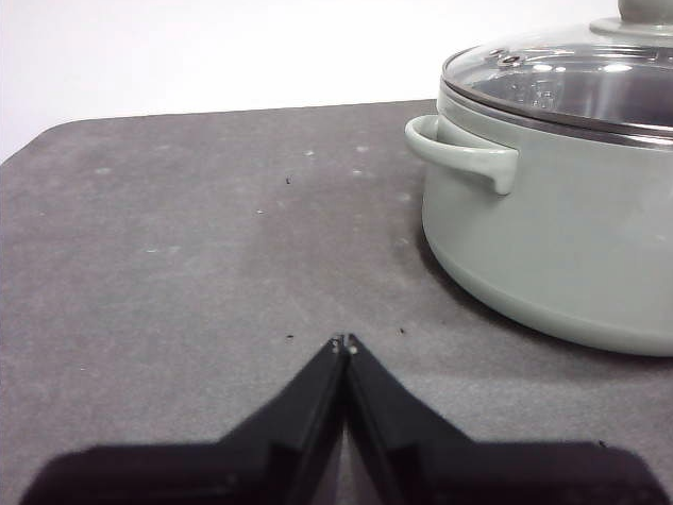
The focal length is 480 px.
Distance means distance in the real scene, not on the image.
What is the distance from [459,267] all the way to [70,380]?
241 millimetres

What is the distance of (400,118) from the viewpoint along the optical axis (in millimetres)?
688

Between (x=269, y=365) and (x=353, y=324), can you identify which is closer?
(x=269, y=365)

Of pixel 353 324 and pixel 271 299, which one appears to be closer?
pixel 353 324

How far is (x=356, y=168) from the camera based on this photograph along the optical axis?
54.0cm

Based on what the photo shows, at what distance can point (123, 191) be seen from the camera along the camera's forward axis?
1.660 feet

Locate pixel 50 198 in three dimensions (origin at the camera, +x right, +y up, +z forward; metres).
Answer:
(-0.289, 0.055, 0.496)

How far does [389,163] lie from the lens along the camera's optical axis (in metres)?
0.548

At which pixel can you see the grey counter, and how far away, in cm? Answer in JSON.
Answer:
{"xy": [188, 262], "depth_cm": 38.5}

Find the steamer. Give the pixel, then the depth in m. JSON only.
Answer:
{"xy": [560, 231], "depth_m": 0.240}

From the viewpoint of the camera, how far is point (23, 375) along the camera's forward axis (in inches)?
11.25

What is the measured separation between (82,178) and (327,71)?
1.282 ft

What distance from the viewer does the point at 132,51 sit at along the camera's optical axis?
0.696 metres

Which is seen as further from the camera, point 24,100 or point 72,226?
point 24,100

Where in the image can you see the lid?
(571,77)

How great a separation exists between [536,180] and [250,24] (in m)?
0.585

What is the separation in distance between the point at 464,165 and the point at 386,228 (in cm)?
18.0

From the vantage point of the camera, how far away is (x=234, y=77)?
73.0cm

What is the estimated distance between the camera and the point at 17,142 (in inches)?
29.03

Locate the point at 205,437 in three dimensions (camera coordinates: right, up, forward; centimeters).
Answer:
(-6.6, -9.3, 24.5)
